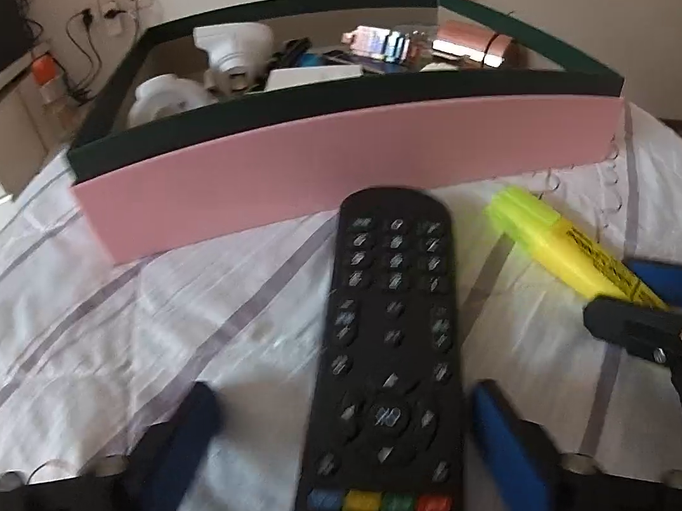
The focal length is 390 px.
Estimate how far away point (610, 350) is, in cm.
11.5
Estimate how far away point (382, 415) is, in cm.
9.7
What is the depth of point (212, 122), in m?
0.12
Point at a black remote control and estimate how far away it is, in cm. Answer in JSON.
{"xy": [385, 392], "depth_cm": 10.1}
